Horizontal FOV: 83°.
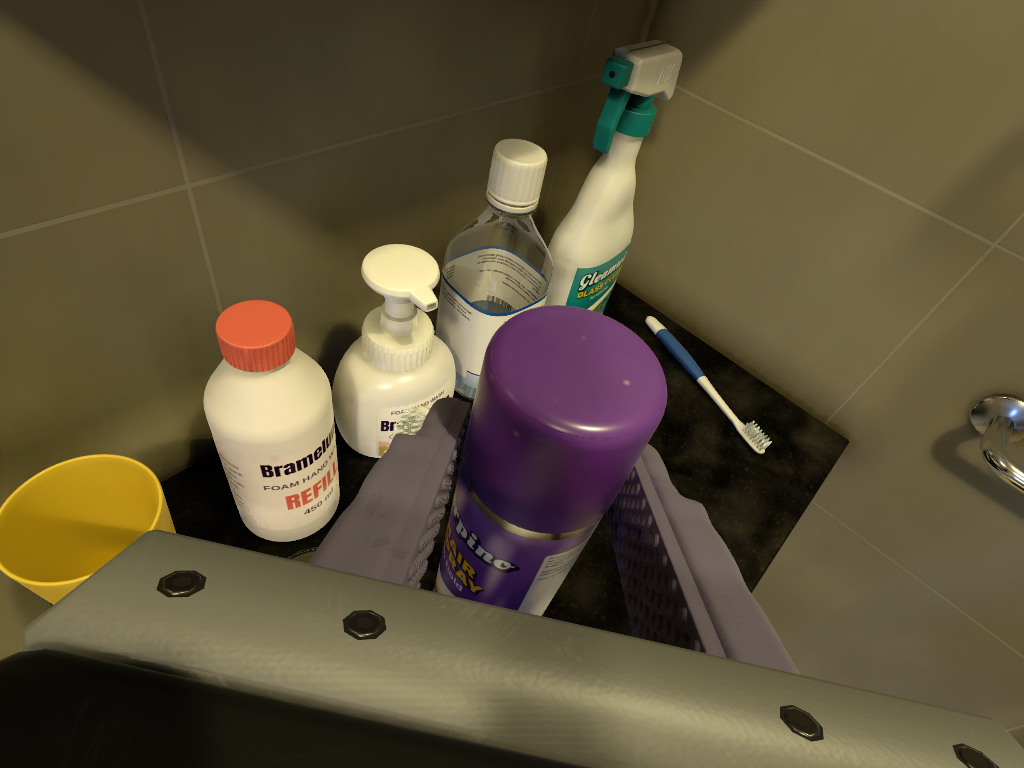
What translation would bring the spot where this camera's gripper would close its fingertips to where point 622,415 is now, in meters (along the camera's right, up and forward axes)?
(0.016, 0.015, -0.054)

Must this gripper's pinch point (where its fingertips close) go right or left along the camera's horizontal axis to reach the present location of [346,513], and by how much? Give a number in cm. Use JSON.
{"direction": "left", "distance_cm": 3.9}

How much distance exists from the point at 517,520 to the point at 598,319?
5.7 cm

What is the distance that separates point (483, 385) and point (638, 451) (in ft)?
0.132

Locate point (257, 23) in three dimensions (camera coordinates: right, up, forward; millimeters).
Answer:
(-123, 175, 280)

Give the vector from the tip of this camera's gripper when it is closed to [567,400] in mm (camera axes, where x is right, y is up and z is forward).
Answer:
(4, 19, -54)

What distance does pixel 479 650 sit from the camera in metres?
0.065

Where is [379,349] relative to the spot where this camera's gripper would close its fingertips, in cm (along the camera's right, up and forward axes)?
(-9.7, 4.5, 20.0)

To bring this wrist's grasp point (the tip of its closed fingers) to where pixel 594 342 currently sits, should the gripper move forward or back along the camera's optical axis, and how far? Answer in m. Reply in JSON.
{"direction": "back", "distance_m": 0.040}

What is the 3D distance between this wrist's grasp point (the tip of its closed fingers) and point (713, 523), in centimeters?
34.7

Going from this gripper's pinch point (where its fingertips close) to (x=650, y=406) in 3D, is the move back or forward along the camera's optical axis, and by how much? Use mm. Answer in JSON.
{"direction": "back", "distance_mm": 51}

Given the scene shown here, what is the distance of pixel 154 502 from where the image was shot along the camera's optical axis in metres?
0.339

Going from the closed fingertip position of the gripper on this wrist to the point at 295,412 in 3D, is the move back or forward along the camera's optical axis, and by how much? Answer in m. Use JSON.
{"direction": "forward", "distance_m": 0.132}

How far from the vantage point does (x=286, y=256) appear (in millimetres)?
380

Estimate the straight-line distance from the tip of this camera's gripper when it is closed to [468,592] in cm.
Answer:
5.6

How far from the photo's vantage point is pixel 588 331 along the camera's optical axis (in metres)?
0.147

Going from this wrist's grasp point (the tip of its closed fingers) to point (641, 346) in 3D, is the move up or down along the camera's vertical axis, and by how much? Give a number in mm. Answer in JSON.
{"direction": "up", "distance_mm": 32}

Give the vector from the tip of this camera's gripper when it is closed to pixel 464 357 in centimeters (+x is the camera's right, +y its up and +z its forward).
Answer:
(-4.8, 4.5, 29.9)

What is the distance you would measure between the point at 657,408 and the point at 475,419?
0.045 m

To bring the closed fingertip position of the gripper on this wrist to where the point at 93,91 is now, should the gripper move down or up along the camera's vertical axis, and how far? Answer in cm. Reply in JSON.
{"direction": "up", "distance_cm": 14.8}
